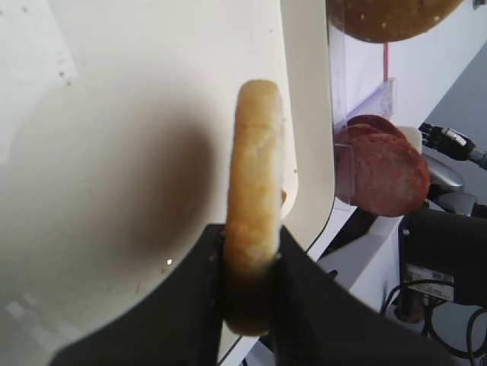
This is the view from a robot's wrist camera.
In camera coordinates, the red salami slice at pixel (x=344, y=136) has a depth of two hundred fifty-two millimetres.
